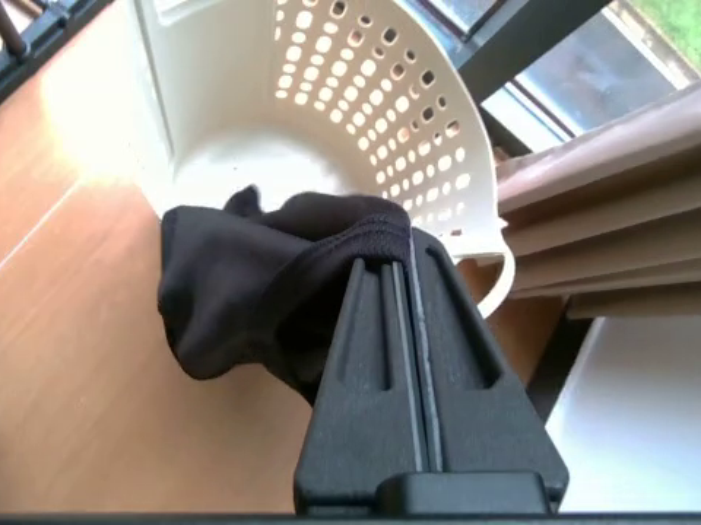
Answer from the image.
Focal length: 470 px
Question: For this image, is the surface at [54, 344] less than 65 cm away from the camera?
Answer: no

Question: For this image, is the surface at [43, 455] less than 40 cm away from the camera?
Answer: no

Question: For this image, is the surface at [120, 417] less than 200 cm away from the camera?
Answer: yes

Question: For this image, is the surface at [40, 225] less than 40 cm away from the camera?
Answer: no

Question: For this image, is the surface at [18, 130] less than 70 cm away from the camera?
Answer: no

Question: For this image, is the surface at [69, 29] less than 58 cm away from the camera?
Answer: no

